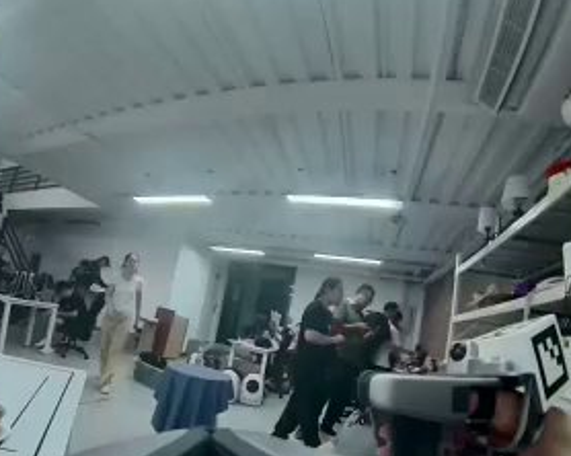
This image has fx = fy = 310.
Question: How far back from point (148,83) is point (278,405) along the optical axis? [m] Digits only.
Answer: 1.29

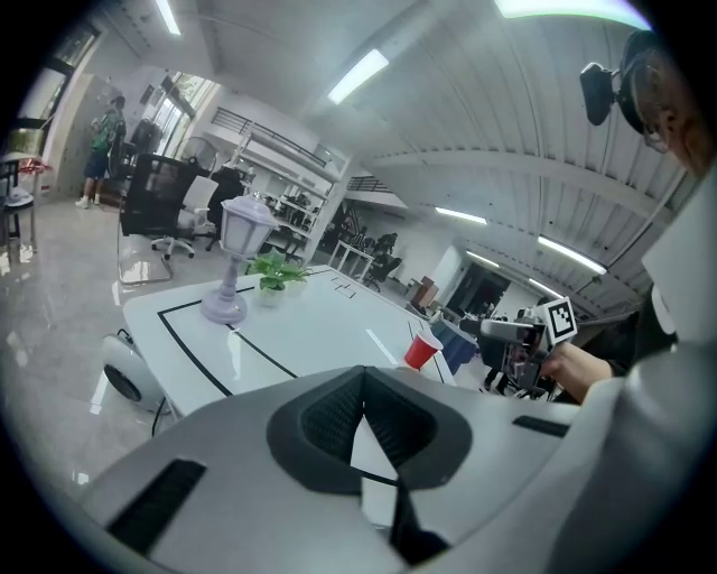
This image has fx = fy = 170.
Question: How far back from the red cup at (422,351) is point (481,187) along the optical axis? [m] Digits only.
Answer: 1.96

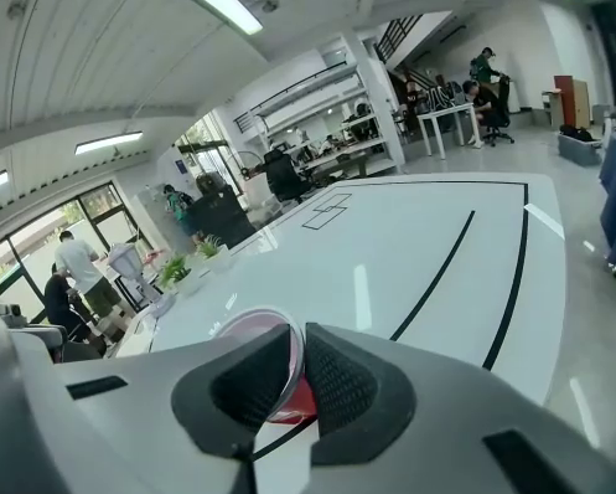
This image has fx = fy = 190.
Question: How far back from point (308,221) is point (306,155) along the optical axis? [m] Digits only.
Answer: 3.53

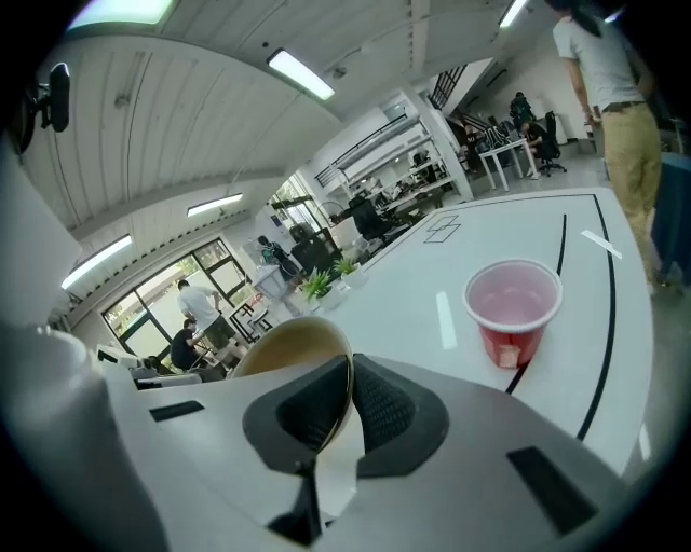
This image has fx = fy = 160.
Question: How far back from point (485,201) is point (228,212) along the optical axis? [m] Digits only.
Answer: 3.15

